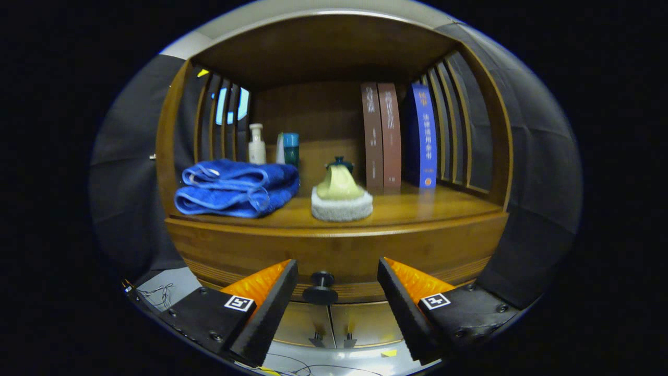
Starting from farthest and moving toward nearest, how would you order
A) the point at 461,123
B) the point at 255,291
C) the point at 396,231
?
the point at 461,123 → the point at 396,231 → the point at 255,291

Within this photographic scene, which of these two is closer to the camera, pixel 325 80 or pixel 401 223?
pixel 401 223

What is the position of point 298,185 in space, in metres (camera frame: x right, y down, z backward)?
(-0.081, -0.022, -0.347)

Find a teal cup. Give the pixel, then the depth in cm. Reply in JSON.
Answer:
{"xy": [289, 148], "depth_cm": 37.7}

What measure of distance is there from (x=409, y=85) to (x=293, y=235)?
41.3cm

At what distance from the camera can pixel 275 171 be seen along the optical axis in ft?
0.765

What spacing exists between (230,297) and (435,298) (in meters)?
0.109

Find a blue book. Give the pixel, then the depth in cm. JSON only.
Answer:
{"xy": [422, 136], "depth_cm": 30.4}

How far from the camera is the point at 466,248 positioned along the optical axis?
16.2 cm

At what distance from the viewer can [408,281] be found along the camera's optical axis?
0.096 m

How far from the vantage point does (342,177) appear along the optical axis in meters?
0.193

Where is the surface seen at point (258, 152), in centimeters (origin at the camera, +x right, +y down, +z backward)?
(-19.7, -12.1, -37.9)

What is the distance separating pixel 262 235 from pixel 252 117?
50.5cm

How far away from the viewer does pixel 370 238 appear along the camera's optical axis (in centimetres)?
15.7

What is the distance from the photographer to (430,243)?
15.9cm

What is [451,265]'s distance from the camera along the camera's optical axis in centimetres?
16.8

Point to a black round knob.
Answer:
(321,288)

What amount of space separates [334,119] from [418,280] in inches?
19.81

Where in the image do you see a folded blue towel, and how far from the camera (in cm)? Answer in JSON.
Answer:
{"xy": [237, 188], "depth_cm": 19.2}

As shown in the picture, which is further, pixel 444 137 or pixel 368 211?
pixel 444 137

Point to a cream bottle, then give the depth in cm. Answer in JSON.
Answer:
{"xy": [257, 143], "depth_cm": 37.5}

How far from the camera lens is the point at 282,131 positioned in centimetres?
48.1

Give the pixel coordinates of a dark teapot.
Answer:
(340, 162)
